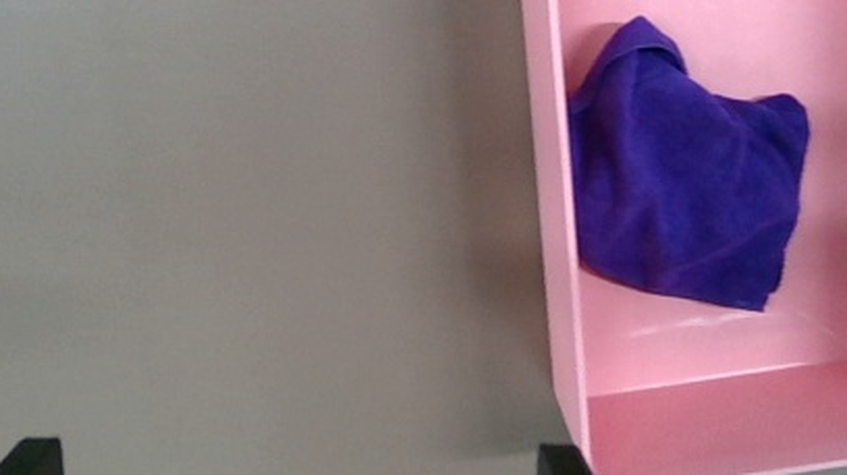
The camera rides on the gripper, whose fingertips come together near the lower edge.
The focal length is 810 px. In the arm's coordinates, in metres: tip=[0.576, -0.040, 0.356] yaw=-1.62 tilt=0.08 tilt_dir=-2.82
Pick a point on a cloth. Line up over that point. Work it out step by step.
Cloth: pixel (679, 189)
Where the gripper would land: (322, 154)
Offset right in the image ≈ 0.221 m
Offset up in the image ≈ -0.021 m
Image right, in the arm's axes = (cos(yaw), sin(yaw)) = (cos(-1.62), sin(-1.62)) = (-0.049, -0.999)
Image up, in the arm's axes = (-sin(yaw), cos(yaw)) = (0.999, -0.049)
Move = offset right * image right + offset up * image up = 0.221 * (-0.049, -0.999) + (-0.021) * (0.999, -0.049) = (-0.032, -0.220) m
Goal = tip + move = (0.576, -0.040) + (-0.032, -0.220) = (0.544, -0.260) m
Length of the move = sqrt((-0.032)^2 + (-0.220)^2) = 0.222 m
Lined up before the move (within 0.02 m)? 0.222 >= 0.02, so no
